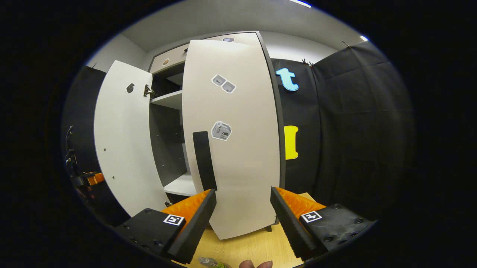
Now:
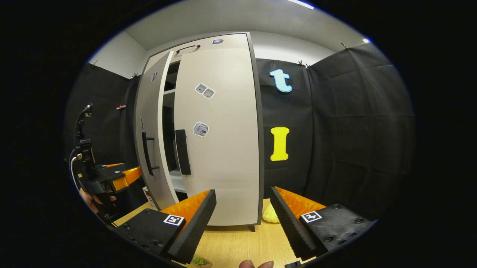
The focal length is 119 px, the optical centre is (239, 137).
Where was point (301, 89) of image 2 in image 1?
[307, 87]
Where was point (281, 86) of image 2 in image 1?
[288, 85]
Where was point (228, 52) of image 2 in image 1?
[242, 50]
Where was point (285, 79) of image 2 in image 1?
[291, 77]
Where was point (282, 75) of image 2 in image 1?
[287, 74]
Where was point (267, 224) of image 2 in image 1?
hidden
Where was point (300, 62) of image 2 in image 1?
[304, 61]
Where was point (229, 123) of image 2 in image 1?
[250, 122]
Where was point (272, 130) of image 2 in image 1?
[284, 129]
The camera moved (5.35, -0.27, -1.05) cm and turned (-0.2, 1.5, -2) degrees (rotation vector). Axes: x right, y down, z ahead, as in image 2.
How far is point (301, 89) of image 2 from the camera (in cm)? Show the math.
Same point in image 1: (307, 87)
Lens distortion: too large to triangulate
Estimated depth ≈ 96.0 cm
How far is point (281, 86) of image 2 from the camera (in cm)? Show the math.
Same point in image 1: (288, 85)
Lens distortion: too large to triangulate
Estimated depth ≈ 94.5 cm
